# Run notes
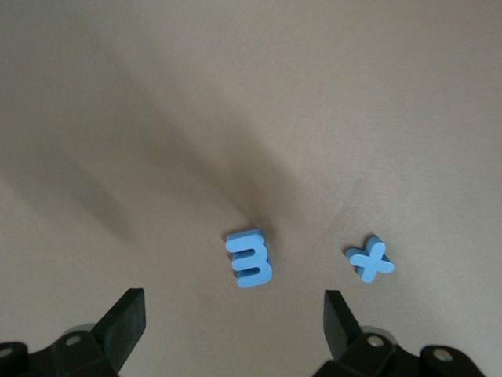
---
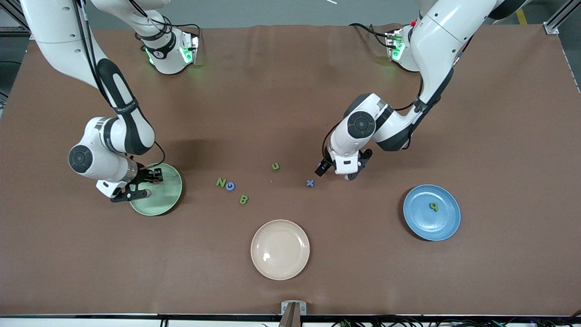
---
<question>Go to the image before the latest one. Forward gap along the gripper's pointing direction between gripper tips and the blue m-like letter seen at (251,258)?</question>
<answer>~30 mm</answer>
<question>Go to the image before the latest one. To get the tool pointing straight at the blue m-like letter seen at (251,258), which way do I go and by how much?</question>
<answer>Right: 9 mm, then up: 18 mm</answer>
